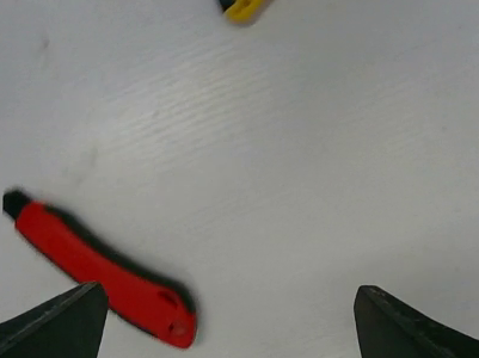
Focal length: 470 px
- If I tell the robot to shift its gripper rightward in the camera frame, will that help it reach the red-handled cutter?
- No.
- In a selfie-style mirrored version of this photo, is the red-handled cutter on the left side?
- No.
